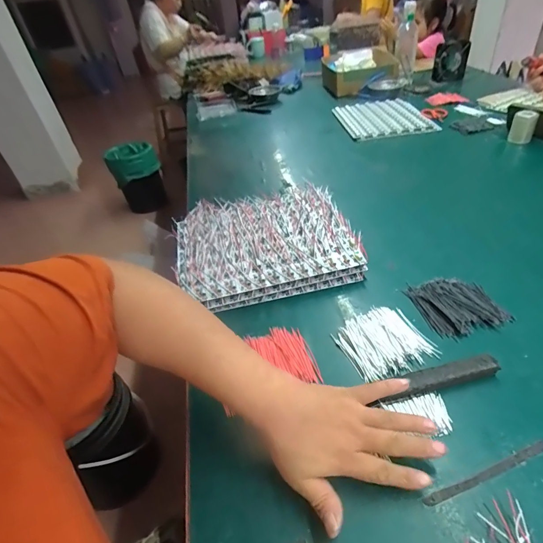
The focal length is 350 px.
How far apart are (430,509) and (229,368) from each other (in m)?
0.224

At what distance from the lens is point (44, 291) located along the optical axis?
285 mm

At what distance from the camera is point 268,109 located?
1.427 meters

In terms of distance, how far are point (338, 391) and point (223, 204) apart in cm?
49.3

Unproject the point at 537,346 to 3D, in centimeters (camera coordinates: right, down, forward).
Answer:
(33.2, 9.4, 40.7)

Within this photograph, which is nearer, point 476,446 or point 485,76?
point 476,446

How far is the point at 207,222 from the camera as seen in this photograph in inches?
26.96

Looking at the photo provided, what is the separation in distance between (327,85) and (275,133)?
62.7cm

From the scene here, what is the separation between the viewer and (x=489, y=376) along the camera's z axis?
38.1 cm

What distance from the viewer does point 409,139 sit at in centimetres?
102.5

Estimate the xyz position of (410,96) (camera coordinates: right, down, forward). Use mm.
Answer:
(535, -658, 1380)

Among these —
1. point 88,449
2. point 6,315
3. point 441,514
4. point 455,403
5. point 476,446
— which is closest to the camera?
point 6,315

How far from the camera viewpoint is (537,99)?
1.144 m

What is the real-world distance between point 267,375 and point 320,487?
0.107m

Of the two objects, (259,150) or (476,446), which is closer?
(476,446)

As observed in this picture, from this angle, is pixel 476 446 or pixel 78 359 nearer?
pixel 78 359

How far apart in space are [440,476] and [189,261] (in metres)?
0.468

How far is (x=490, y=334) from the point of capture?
43.0 centimetres

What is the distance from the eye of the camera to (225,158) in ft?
3.587

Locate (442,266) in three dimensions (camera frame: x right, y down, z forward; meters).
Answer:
(0.283, -0.007, 0.564)

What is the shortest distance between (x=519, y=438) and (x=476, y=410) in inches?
1.79

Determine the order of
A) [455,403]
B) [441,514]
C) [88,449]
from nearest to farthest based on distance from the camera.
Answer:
1. [441,514]
2. [455,403]
3. [88,449]

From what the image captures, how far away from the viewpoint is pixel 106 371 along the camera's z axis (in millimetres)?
322
